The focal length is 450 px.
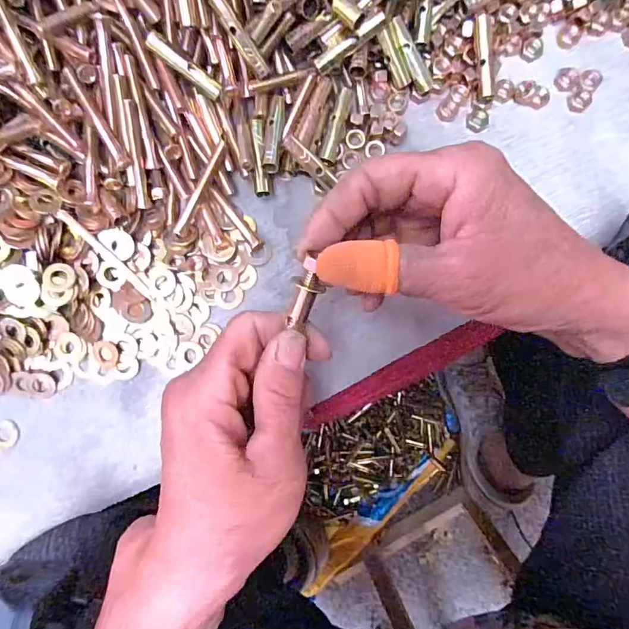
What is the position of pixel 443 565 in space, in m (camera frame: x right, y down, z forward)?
(0.197, 0.382, 0.686)

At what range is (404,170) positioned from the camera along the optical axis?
18.3 cm

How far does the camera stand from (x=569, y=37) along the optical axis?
0.275 m

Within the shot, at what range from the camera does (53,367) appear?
261 mm

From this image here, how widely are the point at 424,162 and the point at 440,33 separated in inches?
5.64

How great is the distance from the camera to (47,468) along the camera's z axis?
256 mm

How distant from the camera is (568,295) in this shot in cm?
17.6

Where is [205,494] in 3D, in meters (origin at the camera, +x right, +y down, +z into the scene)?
(-0.042, 0.070, 0.174)

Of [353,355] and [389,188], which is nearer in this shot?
[389,188]

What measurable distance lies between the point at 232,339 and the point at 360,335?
9.4 cm

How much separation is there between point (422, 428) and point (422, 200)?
1.769 feet

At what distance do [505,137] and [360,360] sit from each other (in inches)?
6.42

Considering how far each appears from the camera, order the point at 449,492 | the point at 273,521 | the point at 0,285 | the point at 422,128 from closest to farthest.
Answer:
1. the point at 273,521
2. the point at 0,285
3. the point at 422,128
4. the point at 449,492

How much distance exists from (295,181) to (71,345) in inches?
6.40

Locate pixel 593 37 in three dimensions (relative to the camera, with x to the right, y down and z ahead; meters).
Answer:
(0.171, -0.170, 0.276)

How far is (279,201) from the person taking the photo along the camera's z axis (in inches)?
10.60

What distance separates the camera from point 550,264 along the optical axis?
17.5 centimetres

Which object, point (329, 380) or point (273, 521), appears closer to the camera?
point (273, 521)

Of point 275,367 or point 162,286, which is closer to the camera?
point 275,367

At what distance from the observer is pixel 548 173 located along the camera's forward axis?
0.273 meters

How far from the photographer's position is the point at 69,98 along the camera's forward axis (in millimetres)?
246

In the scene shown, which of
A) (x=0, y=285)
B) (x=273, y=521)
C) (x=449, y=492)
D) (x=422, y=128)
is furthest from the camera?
(x=449, y=492)

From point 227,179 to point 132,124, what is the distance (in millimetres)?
57
